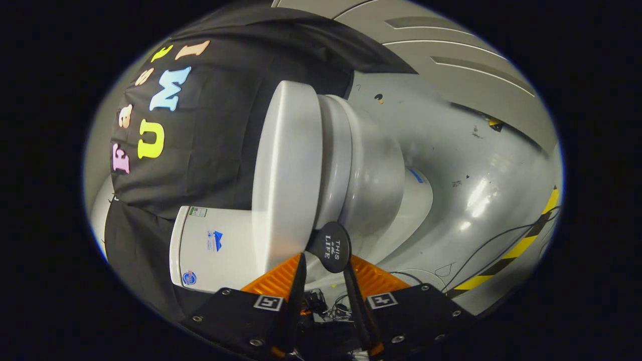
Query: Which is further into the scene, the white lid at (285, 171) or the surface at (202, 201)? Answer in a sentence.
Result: Out of the white lid at (285, 171) and the surface at (202, 201), the one further from the camera is the surface at (202, 201).
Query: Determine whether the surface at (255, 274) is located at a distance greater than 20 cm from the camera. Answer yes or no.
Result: yes
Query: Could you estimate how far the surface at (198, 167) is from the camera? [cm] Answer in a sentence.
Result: Looking through the camera, the surface at (198, 167) is about 85.7 cm away.
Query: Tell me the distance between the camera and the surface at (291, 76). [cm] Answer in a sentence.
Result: The surface at (291, 76) sits 78.0 cm from the camera.
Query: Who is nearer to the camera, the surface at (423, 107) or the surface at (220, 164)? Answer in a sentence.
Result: Of the surface at (220, 164) and the surface at (423, 107), the one nearer the lens is the surface at (423, 107).
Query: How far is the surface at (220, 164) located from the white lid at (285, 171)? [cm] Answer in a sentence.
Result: Between the surface at (220, 164) and the white lid at (285, 171), the distance is 104.2 cm.
